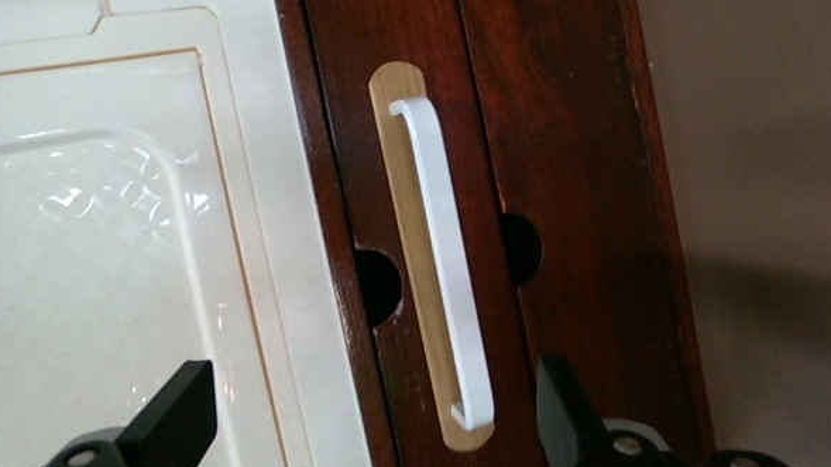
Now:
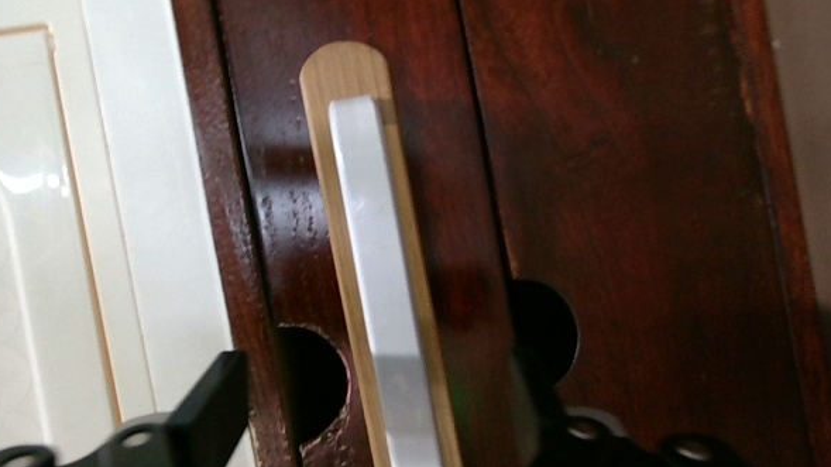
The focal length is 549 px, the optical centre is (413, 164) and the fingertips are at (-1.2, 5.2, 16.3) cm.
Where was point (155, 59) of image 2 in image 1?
[272, 72]
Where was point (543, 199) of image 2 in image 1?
[520, 162]
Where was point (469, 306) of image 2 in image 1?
[476, 232]
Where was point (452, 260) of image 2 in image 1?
[465, 202]
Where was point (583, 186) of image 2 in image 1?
[543, 154]
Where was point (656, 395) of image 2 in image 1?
[589, 283]
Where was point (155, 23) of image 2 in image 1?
[271, 48]
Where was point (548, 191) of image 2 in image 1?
[522, 157]
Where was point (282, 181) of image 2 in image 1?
[358, 152]
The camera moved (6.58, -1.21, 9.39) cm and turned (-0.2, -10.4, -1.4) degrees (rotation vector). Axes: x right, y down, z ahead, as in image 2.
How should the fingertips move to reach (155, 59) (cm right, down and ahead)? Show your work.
Match in image 1: (272, 72)
Lens distortion: small
Corrected for the turn = (272, 72) rotated by (0.2, 10.4, 1.4) degrees = (377, 71)
Parallax in x = 377 - 155 = 222 px
Pixels from centre = 377 - 413 = -36 px
Depth = (focal length * move right - pixels from centre * move ahead) / parallax = (549 * 6.58 - (-36) * 9.39) / 222 = (3612.42 - (-338.04)) / 222 = 3950.46 / 222 = 17.8 cm
Right of the camera = (x - centre x) * depth / focal length = (155 - 413) * 17.8 / 549 = -8.4 cm
Down from the camera = (y - centre y) * depth / focal length = (59 - 164) * 17.8 / 549 = -3.4 cm
Offset = (right, down, depth) - fingertips = (-8.4, -3.4, 17.8) - (-1.2, 5.2, 16.3) = (-7.2, -8.6, 1.5) cm
Between the fingers? no
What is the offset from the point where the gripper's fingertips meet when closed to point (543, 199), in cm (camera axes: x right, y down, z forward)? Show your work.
Match in image 1: (520, 162)
Lens distortion: small
Corrected for the turn = (520, 162) rotated by (0.2, 10.4, 1.4) degrees = (629, 164)
Parallax in x = 629 - 543 = 86 px
Pixels from centre = 629 - 413 = 216 px
Depth = (focal length * move right - pixels from centre * move ahead) / parallax = (549 * 6.58 - 216 * 9.39) / 86 = (3612.42 - 2028.24) / 86 = 1584.18 / 86 = 18.4 cm
Right of the camera = (x - centre x) * depth / focal length = (543 - 413) * 18.4 / 549 = 4.4 cm
Down from the camera = (y - centre y) * depth / focal length = (199 - 164) * 18.4 / 549 = 1.2 cm
Offset = (right, down, depth) - fingertips = (4.4, 1.2, 18.4) - (-1.2, 5.2, 16.3) = (5.6, -4.0, 2.1) cm
Between the fingers? no
